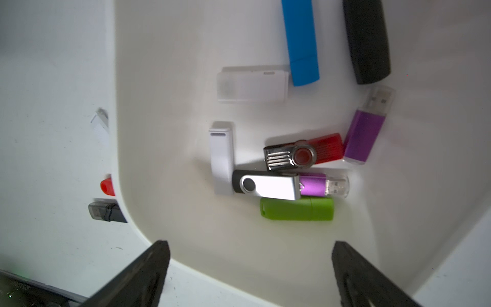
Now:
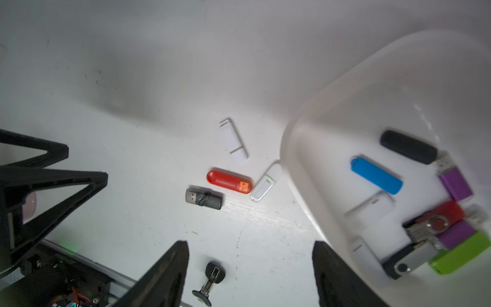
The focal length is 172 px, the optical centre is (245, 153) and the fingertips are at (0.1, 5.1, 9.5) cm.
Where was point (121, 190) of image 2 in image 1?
[35, 213]
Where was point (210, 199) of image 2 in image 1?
[115, 213]
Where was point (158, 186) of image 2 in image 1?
[64, 205]
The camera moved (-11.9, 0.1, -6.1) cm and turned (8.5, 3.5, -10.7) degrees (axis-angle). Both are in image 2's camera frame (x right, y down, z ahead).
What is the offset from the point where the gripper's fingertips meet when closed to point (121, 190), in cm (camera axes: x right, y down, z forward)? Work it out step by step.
Same point in image 1: (35, 213)
Lens distortion: small
Without the rotation = (35, 213) rotated by (-8.5, -3.5, 10.7) degrees = (-17, 202)
Shift in x = -17 - 121 = -138 px
Pixels from centre = -17 - 245 = -262 px
Depth = (focal length × move right - pixels from centre × move ahead) / shift = (172 × (-11.9) - (-262) × (-6.1)) / (-138) = (-2046.8 - 1598.2) / (-138) = -3645 / (-138) = 26.4 cm
Right of the camera ≈ -19.0 cm
Down from the camera ≈ 5.3 cm
From the fingertips = (right, down, depth) - fingertips = (-19.0, 5.3, 26.4) - (0.1, 5.1, 9.5) = (-19.1, 0.2, 16.9) cm
Between the fingers? no
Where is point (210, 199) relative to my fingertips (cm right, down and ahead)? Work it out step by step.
Same point in image 1: (115, 213)
Lens distortion: small
Without the rotation = (115, 213) rotated by (-8.5, -3.5, 10.7) degrees = (77, 218)
Shift in x = 77 - 210 = -133 px
Pixels from centre = 77 - 245 = -168 px
Depth = (focal length × move right - pixels from centre × move ahead) / shift = (172 × (-11.9) - (-168) × (-6.1)) / (-133) = (-2046.8 - 1024.8) / (-133) = -3071.6 / (-133) = 23.1 cm
Right of the camera ≈ -4.6 cm
Down from the camera ≈ 5.8 cm
From the fingertips = (right, down, depth) - fingertips = (-4.6, 5.8, 23.1) - (0.1, 5.1, 9.5) = (-4.7, 0.7, 13.6) cm
Between the fingers? no
